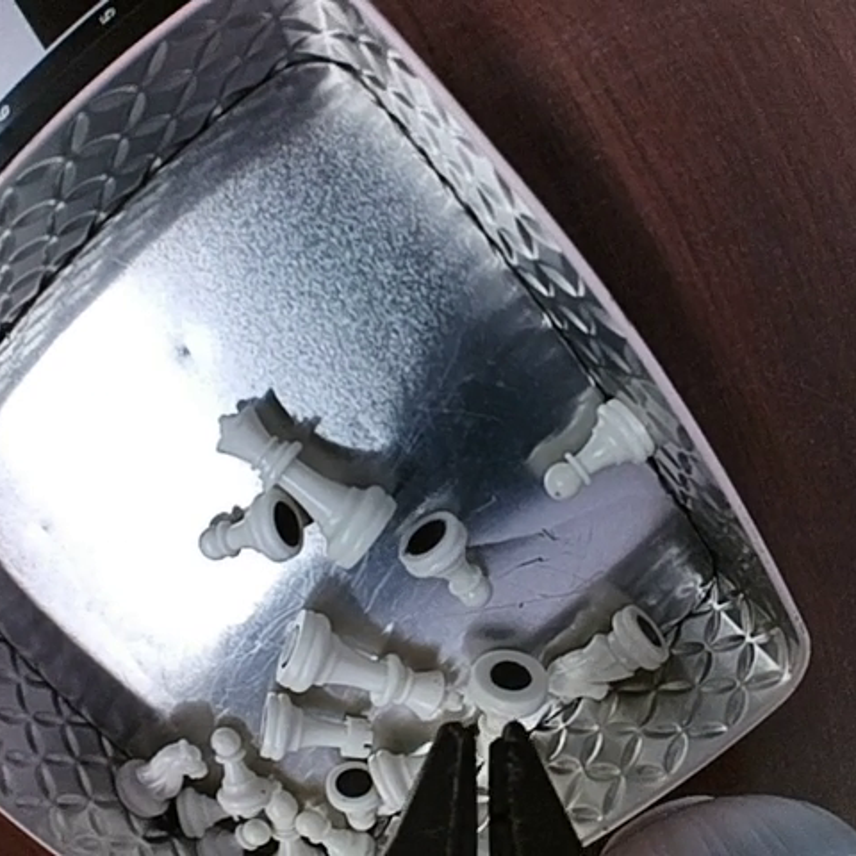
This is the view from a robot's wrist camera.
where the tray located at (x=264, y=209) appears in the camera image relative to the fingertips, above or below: above
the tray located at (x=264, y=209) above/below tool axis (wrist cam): 0.081 meters up
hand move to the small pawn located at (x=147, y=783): 0.091 meters to the left, 0.055 meters down and 0.015 meters forward
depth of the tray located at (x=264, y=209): 0.120 meters
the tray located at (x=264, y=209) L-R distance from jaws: 0.047 meters to the left
